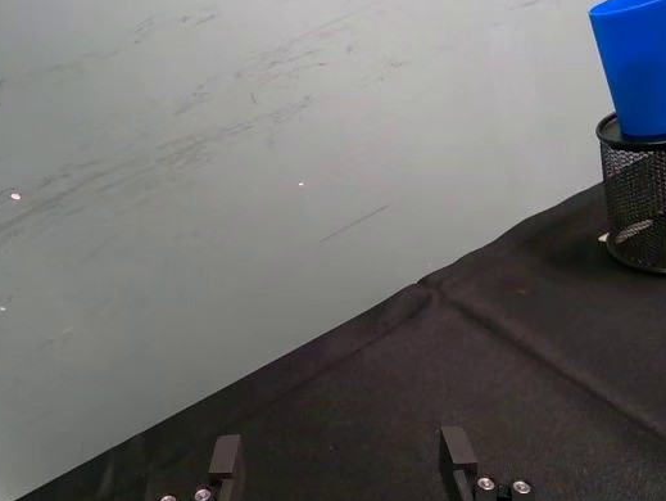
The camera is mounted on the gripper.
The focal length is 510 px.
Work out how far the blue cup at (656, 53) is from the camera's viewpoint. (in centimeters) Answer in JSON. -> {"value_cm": 29.4}
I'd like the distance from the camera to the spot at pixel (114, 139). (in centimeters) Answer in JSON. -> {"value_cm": 58.8}
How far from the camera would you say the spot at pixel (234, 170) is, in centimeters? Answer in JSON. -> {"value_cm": 65.0}
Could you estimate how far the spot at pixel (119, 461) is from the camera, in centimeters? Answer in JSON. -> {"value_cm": 37.2}
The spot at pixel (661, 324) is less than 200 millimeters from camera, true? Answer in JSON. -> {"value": false}
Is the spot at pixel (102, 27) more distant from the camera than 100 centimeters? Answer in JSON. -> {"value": false}
